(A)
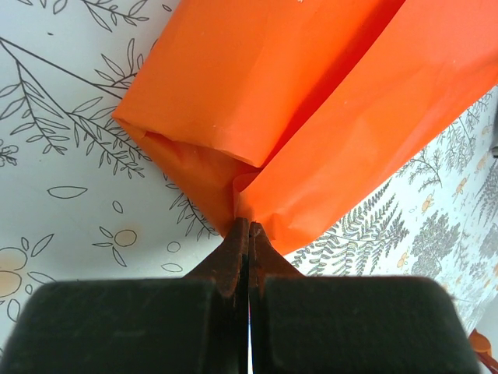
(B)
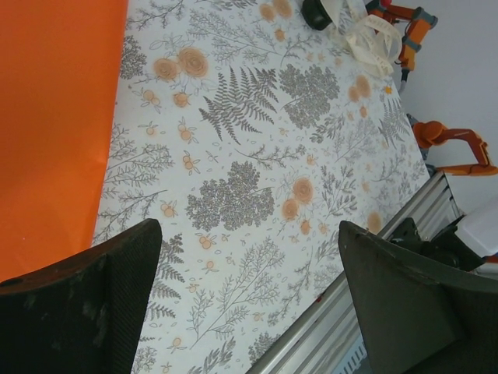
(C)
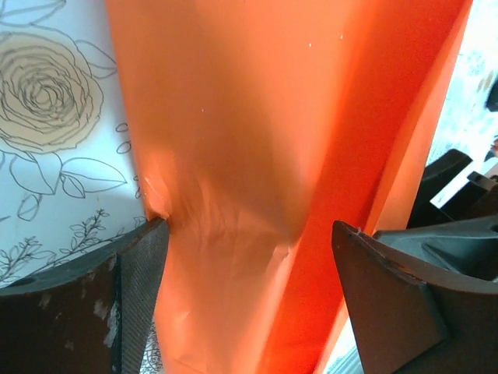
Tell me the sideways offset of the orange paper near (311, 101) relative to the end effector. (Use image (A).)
Should be 29 millimeters right.

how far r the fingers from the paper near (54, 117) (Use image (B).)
It's 209 millimeters.

